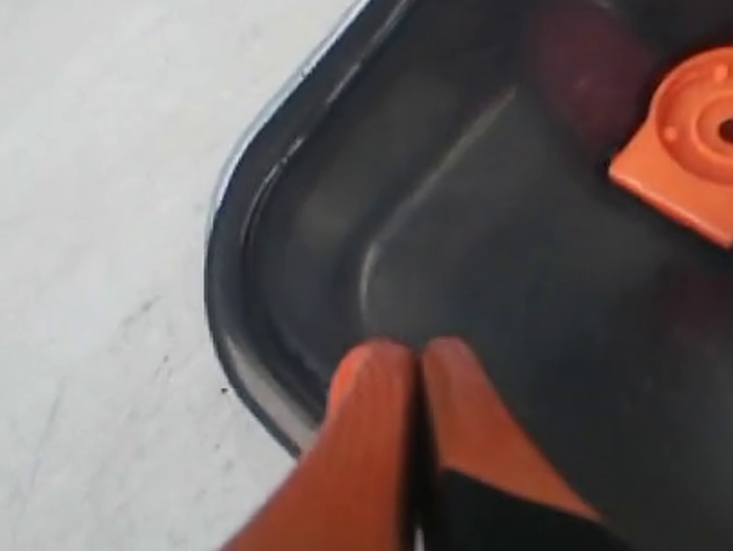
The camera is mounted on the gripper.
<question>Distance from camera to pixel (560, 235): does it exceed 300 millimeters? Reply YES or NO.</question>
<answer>NO.</answer>
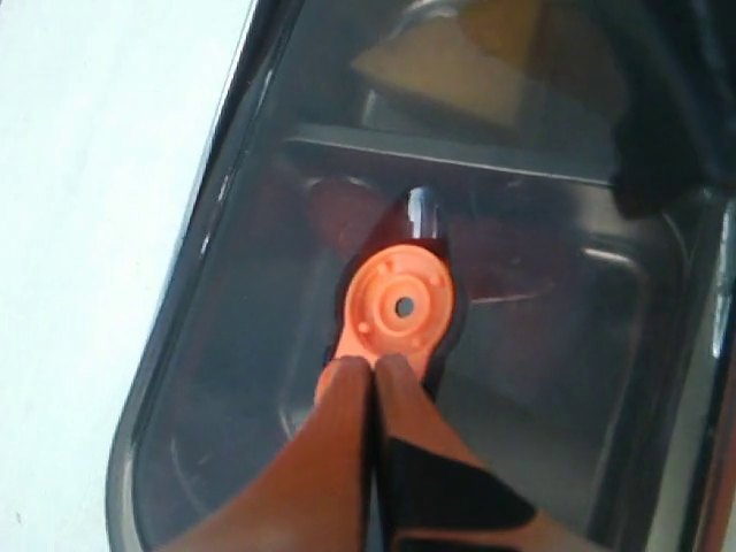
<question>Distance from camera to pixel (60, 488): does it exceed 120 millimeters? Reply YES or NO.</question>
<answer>YES.</answer>
